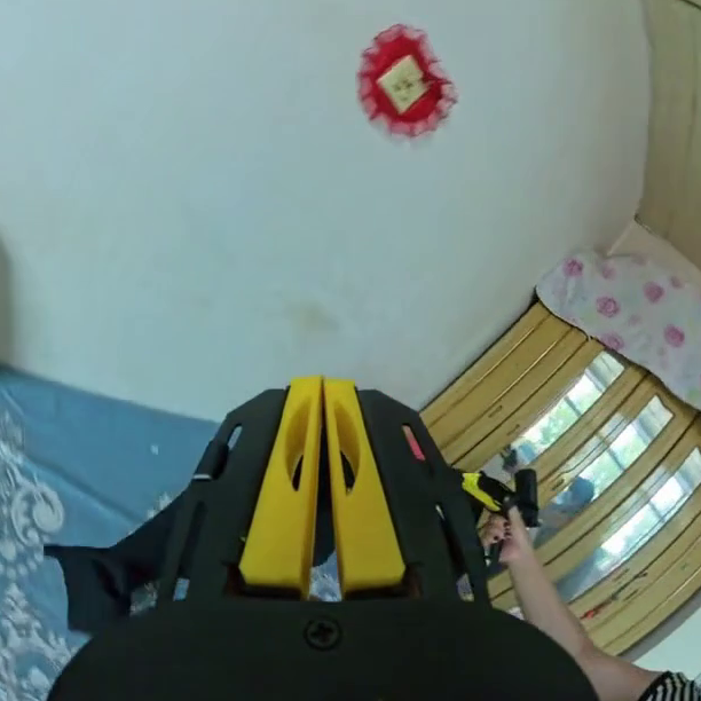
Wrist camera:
1. Can you tell me whether pixel (x=151, y=427) or pixel (x=404, y=242) is closer to the camera? Answer in a sentence.
Pixel (x=151, y=427) and pixel (x=404, y=242) differ in depth, and the closer of them is pixel (x=151, y=427).
2. Tell me how far into the scene pixel (x=567, y=535) sits, measured from the camera. Report lengths in feet. A rough figure will do. Answer in a sentence.
Pixel (x=567, y=535) sits 5 feet from the camera.
3. How do pixel (x=213, y=237) and pixel (x=537, y=286) compare, which is closer to the camera? Answer in a sentence.
In this photo, of pixel (x=213, y=237) and pixel (x=537, y=286), the one closer to the camera is pixel (x=213, y=237).
4. Measured from the camera, is pixel (x=487, y=430) farther than pixel (x=369, y=347)? Return a boolean.
True
